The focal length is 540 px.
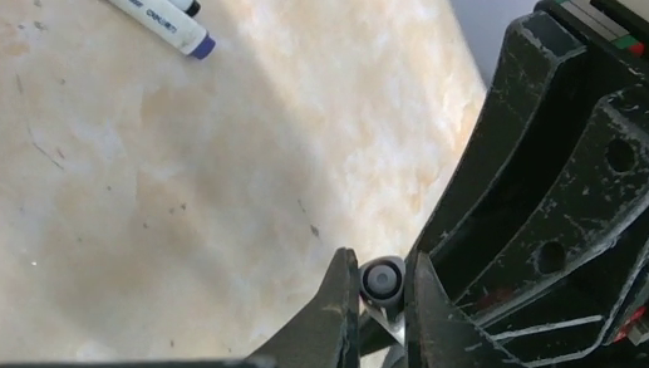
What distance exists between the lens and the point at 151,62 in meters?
0.21

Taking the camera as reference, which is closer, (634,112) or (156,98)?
(634,112)

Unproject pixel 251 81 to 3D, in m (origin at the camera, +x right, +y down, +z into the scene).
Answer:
(-0.032, -0.046, 0.247)

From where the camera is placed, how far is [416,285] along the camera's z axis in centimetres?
11.5

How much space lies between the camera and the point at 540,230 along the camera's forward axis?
0.14m

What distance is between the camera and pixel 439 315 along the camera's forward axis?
0.319ft

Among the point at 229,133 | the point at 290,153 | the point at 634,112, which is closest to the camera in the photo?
the point at 634,112

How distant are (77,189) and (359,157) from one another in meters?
0.16

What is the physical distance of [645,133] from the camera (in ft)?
0.38

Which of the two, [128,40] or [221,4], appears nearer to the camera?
[128,40]

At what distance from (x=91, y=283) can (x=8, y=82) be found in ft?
0.21

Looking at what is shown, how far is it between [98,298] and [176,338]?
32 millimetres

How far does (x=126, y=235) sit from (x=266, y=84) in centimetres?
9.9

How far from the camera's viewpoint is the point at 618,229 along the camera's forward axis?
0.406ft

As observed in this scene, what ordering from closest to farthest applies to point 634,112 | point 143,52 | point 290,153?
1. point 634,112
2. point 143,52
3. point 290,153

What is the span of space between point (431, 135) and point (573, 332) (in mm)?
232

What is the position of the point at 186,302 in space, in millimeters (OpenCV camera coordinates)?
(-49, 43, 203)

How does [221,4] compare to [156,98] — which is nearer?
[156,98]

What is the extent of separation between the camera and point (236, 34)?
9.63 inches

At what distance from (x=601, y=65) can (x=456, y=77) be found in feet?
0.98

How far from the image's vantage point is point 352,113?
0.998 ft

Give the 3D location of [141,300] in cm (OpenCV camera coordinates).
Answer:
(-6.1, 4.0, 19.0)

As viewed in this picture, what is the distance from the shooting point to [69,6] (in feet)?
0.62
